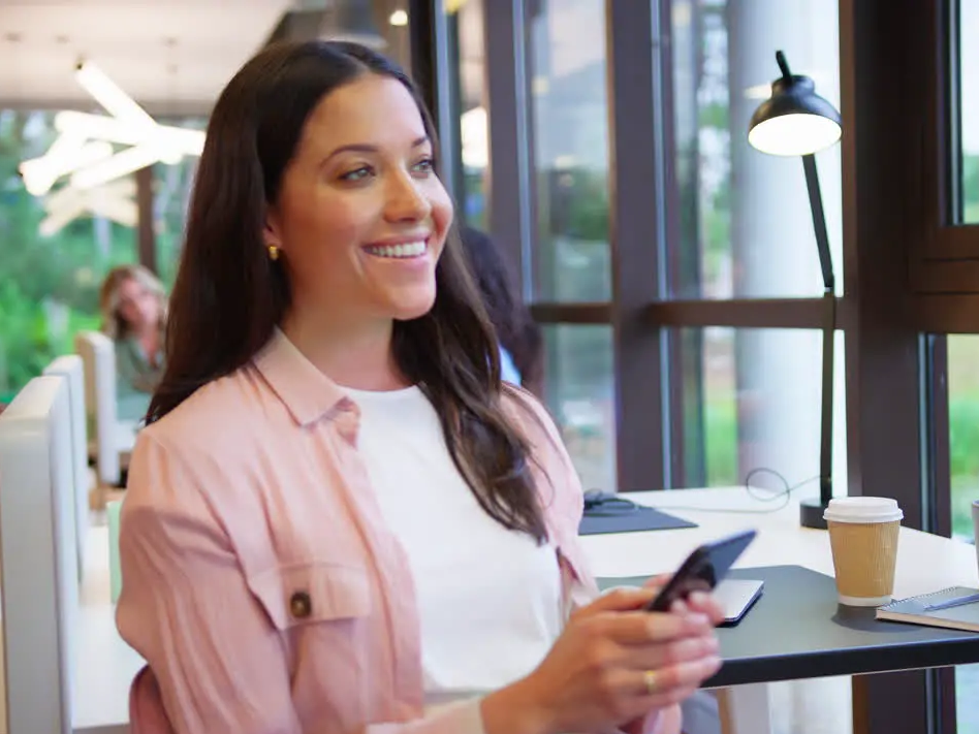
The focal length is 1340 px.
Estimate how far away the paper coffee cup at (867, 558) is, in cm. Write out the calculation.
Edges: (862, 496), (862, 606)
Actual size ≈ 14.3 cm
Size in pixels = 606 - 496 = 110 px
Distance from the camera = focal length * actual size / size in pixels = 1340 * 14.3 / 110 = 174.2 cm
